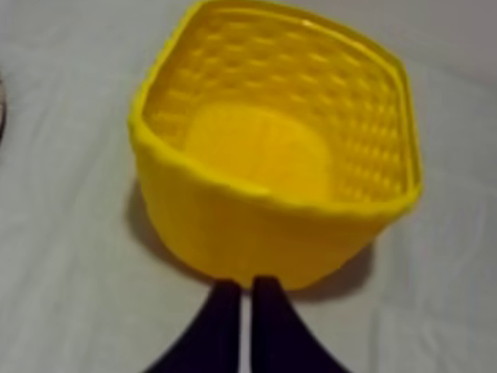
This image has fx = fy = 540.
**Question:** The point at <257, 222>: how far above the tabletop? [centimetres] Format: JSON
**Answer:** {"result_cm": 8.6}

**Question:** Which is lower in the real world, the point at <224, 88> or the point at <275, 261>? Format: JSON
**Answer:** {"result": "point at <224, 88>"}

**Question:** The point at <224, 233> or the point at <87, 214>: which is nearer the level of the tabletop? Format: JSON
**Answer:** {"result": "point at <87, 214>"}

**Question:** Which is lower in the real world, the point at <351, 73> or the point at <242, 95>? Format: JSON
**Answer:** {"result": "point at <242, 95>"}

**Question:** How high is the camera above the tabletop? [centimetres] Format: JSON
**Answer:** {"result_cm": 30.3}

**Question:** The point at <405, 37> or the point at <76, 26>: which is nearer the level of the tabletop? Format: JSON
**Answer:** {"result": "point at <76, 26>"}

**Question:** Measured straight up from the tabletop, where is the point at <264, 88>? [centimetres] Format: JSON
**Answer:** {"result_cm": 2.6}

